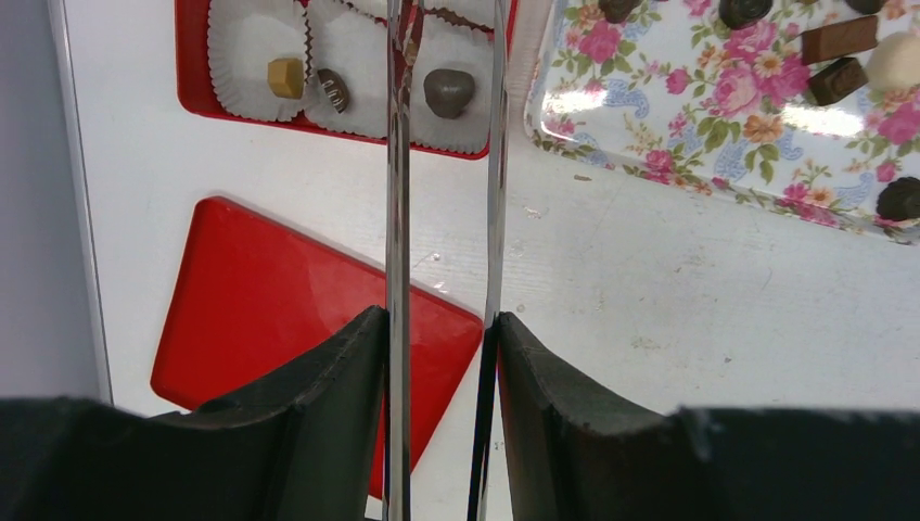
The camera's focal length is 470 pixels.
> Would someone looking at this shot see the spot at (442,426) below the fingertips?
yes
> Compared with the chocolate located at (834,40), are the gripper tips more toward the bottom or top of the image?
bottom
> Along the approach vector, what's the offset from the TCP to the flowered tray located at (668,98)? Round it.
approx. 21 cm
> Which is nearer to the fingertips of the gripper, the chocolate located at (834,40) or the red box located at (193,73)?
the red box
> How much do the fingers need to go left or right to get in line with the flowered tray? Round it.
right by 14 cm
